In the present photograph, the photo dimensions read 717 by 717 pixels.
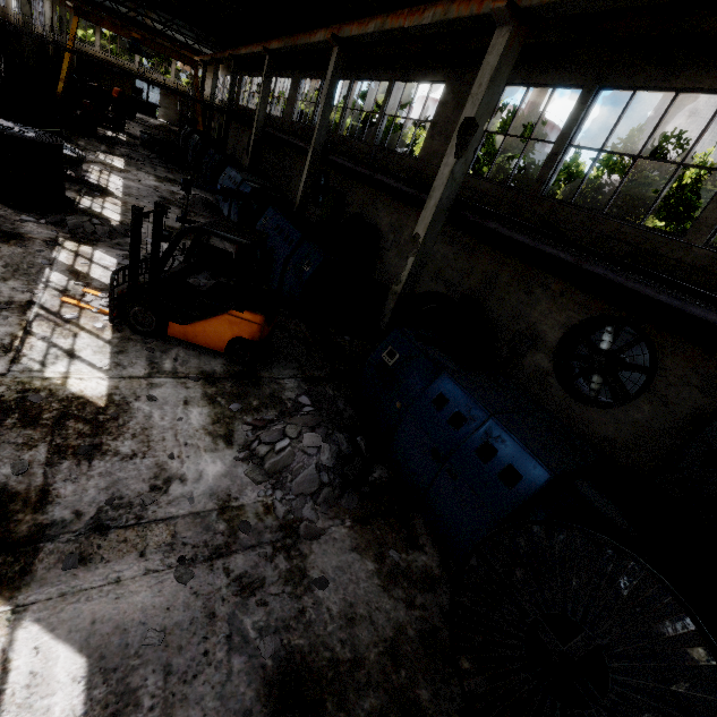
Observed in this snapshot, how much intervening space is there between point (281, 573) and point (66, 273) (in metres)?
7.88

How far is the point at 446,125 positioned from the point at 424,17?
365 centimetres

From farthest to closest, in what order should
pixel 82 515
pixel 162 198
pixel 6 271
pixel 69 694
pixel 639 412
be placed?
1. pixel 162 198
2. pixel 639 412
3. pixel 6 271
4. pixel 82 515
5. pixel 69 694

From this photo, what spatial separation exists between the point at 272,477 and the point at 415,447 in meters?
2.17

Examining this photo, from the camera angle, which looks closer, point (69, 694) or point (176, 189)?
point (69, 694)

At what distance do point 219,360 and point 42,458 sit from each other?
125 inches

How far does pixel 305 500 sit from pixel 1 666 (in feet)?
9.82

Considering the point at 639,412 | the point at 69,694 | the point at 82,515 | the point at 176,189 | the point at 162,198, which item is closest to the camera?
the point at 69,694

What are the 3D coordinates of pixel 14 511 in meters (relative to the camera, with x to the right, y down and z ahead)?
(-3.48, 1.55, 3.66)

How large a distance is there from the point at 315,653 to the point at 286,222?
1074 centimetres

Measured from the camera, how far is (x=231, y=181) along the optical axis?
658 inches

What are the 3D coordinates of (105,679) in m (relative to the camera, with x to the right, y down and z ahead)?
(-2.01, 2.56, 2.88)

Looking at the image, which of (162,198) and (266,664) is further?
(162,198)

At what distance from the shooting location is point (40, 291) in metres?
6.95

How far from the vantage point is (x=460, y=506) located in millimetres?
4852

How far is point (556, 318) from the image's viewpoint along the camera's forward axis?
956 centimetres

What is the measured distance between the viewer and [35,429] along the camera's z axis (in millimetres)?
4488

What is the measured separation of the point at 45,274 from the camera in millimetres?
7510

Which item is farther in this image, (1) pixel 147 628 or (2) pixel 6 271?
(2) pixel 6 271

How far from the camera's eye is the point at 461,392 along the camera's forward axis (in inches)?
210

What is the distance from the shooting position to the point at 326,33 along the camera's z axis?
48.4ft

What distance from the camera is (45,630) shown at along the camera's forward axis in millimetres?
3003

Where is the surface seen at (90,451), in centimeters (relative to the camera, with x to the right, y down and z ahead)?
(-334, 116, 449)
